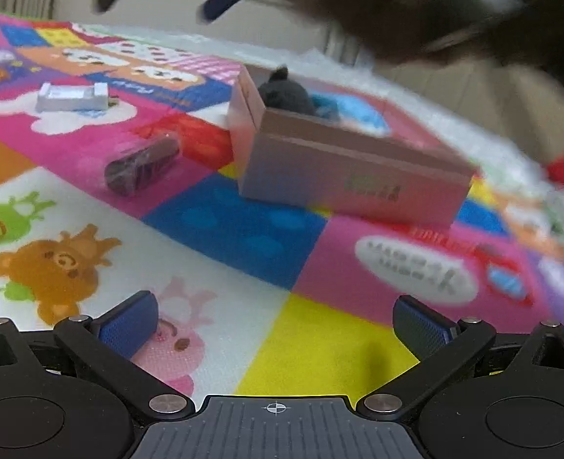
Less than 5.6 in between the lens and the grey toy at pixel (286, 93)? No.
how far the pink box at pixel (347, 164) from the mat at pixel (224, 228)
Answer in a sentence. Between the pink box at pixel (347, 164) and the mat at pixel (224, 228), the distance is 4.0 in.
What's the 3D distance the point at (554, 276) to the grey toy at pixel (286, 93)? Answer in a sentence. From the point at (554, 276) to the grey toy at pixel (286, 93) it is 12.4 in.
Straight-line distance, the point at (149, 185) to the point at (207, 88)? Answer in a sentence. A straight line from the point at (149, 185) to the point at (207, 88) would be 12.6 in long.
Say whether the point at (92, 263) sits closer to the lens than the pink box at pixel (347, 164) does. Yes.
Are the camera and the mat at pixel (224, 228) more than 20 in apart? No.
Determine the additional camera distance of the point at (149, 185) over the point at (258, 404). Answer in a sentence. The camera's distance to the point at (149, 185) is greater than its distance to the point at (258, 404) by 6.7 in.
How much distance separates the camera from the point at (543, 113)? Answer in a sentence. The distance from the camera to the point at (543, 113) comes out to 36.1 in.
